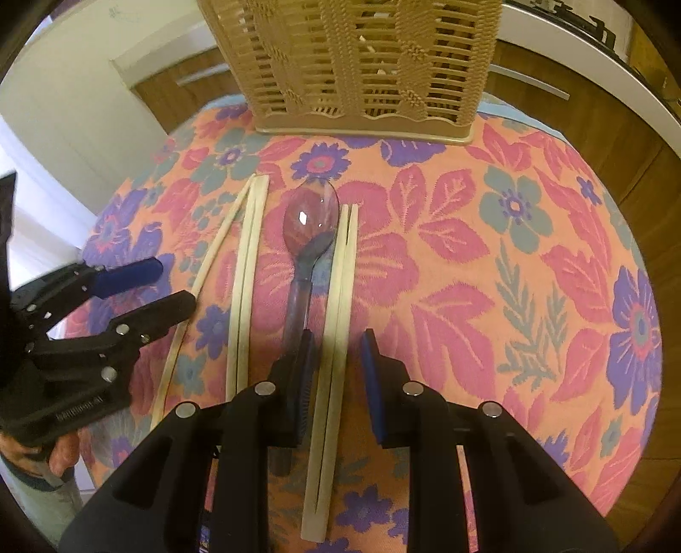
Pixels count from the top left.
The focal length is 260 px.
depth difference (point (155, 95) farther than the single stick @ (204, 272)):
186 mm.
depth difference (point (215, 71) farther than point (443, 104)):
152 mm.
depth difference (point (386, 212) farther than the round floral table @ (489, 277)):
23 mm.
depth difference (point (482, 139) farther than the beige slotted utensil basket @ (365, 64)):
46 mm.
